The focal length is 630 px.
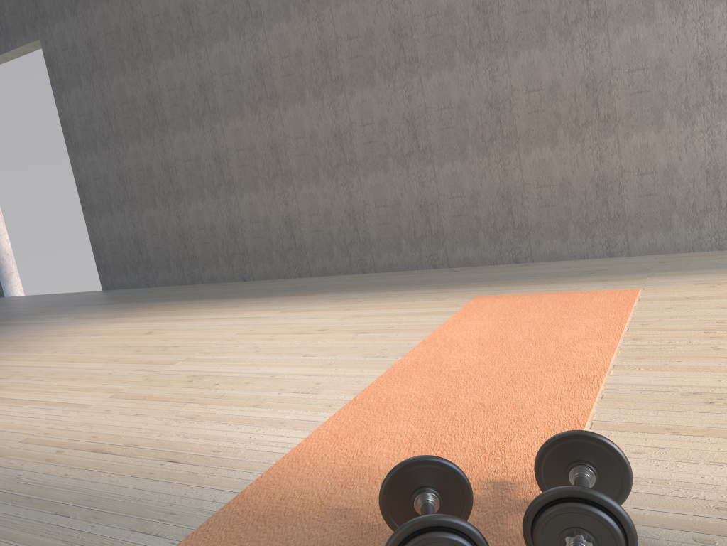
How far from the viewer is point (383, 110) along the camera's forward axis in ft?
12.2

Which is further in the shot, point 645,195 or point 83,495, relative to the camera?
point 645,195

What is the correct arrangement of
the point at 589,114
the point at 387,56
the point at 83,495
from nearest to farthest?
the point at 83,495 → the point at 589,114 → the point at 387,56

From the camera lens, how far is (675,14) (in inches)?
114

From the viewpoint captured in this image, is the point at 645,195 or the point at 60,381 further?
the point at 645,195

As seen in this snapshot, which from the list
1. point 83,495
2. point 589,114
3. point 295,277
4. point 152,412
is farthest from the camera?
point 295,277

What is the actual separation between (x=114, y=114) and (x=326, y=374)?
3446 mm

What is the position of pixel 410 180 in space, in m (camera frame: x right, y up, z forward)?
(0.28, 0.55, 3.74)

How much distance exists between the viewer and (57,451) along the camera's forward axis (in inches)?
77.3

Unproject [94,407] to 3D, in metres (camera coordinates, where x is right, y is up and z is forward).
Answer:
(-0.99, -0.50, 2.32)

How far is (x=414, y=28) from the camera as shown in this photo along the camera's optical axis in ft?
11.5

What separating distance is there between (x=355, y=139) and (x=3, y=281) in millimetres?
4163

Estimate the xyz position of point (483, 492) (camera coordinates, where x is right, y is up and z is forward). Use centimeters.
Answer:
(25, -46, 133)

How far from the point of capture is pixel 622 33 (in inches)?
119

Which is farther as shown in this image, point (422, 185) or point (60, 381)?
point (422, 185)

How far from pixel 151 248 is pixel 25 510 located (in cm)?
351

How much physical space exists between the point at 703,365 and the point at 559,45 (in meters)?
1.98

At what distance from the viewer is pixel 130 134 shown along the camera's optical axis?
475 centimetres

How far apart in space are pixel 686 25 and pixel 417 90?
4.50 feet

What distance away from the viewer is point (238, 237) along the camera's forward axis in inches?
176

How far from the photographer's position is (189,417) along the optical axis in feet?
6.76

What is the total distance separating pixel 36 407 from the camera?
8.05 ft

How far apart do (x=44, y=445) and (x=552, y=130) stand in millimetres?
2705
